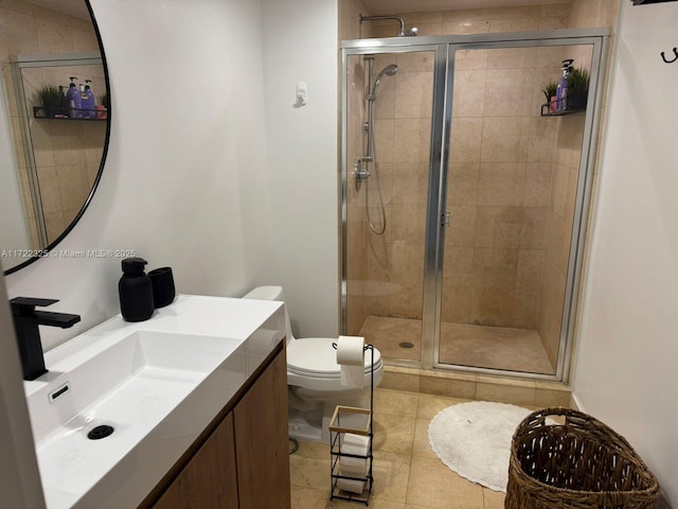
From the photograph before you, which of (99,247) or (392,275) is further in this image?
(392,275)

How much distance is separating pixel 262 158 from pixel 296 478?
1.71 meters

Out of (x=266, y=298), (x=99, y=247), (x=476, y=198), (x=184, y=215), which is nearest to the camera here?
(x=99, y=247)

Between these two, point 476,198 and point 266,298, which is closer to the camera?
point 266,298

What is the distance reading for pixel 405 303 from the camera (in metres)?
3.22

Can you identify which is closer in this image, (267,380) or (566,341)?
(267,380)

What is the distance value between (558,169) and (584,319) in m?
0.92

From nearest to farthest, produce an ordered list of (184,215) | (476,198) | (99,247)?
1. (99,247)
2. (184,215)
3. (476,198)

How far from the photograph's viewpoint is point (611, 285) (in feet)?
7.25

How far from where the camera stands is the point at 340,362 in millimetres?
2109

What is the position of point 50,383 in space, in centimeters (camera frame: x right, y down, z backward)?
(-69, 31, -114)

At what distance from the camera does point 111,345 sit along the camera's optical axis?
4.44 ft

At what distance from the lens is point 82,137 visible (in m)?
1.44

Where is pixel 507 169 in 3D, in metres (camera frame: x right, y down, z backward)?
(1.07, -0.54, -3.01)

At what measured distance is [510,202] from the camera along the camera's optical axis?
3043 mm

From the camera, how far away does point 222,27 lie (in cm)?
226

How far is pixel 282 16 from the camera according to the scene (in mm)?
2611

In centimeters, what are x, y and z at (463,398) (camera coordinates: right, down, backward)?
(77, 88, -293)

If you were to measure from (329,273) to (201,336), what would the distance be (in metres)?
1.54

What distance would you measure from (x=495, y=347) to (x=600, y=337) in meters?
0.89

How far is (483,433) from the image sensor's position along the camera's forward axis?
8.42 feet

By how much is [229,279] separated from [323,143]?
0.95 metres

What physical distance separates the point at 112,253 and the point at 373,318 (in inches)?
80.0
